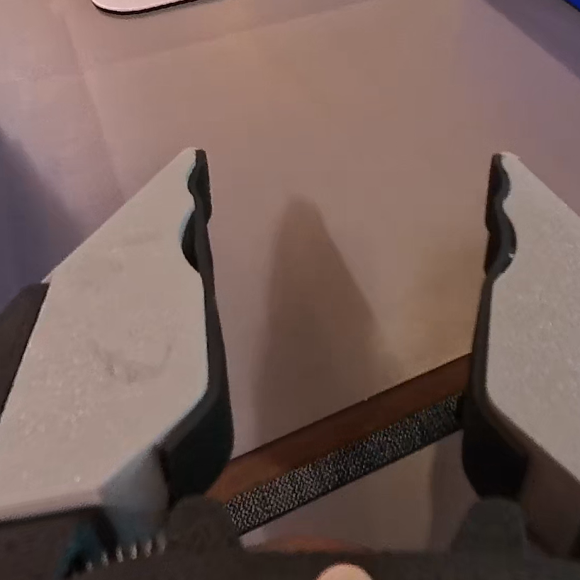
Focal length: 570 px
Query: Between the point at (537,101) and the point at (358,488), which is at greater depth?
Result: The point at (537,101)
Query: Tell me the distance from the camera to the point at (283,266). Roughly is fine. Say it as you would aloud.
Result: Two hundred nineteen millimetres
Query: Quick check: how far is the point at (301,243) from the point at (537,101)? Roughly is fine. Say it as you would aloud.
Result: One hundred thirty-six millimetres
